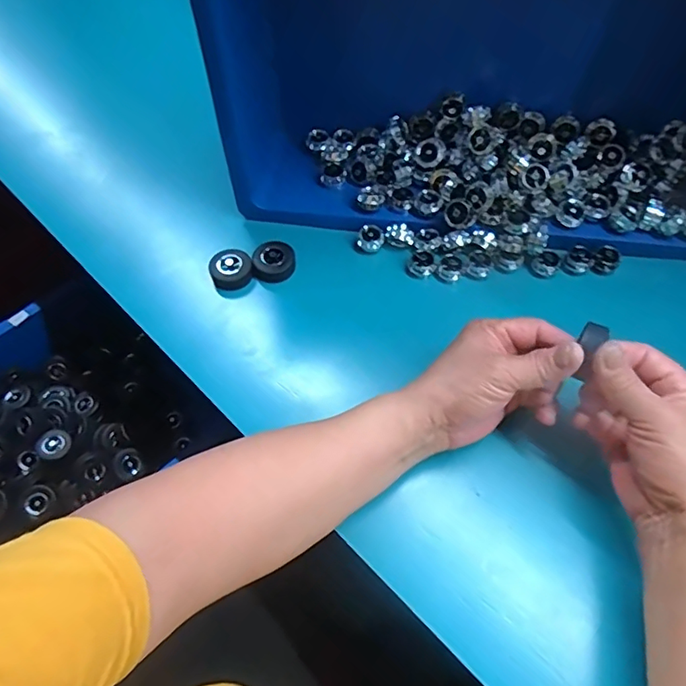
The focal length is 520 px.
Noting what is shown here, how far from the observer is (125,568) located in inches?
10.58

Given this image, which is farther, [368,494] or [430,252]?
[430,252]

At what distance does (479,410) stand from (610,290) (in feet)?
0.717

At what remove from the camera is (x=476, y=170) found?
1.601ft

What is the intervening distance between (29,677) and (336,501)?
17.5 cm

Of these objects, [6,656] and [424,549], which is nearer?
[6,656]

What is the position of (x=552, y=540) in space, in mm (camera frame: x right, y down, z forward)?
(139, 131, 342)

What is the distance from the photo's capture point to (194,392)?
0.656 meters

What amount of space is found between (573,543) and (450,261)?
24.6 centimetres

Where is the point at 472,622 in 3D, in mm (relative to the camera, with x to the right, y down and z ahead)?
(82, 177, 328)

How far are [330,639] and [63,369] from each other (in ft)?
1.554

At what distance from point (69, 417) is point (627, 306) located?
0.617 metres

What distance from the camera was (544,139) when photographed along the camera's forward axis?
0.481 m

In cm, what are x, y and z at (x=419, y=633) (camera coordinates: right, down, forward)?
(7.7, 29.2, 52.1)

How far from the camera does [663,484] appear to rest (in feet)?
0.960

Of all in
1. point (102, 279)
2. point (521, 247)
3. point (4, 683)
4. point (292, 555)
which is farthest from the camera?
point (521, 247)

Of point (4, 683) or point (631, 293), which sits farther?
point (631, 293)

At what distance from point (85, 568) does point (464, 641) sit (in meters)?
0.227

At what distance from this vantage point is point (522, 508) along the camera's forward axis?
1.163 feet

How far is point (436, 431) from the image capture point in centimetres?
34.0

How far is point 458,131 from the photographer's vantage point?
50.0 cm

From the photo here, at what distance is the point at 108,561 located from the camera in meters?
0.266

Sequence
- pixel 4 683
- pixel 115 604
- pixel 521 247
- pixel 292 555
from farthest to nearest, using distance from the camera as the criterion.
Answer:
pixel 521 247 → pixel 292 555 → pixel 115 604 → pixel 4 683
